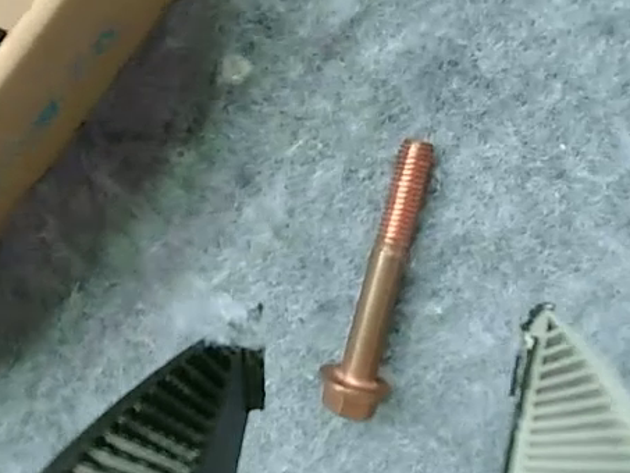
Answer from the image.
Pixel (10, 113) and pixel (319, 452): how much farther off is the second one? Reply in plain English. About 5 cm.
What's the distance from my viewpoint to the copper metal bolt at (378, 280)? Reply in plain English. Around 16 cm.
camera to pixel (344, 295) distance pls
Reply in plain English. 17 cm from the camera.
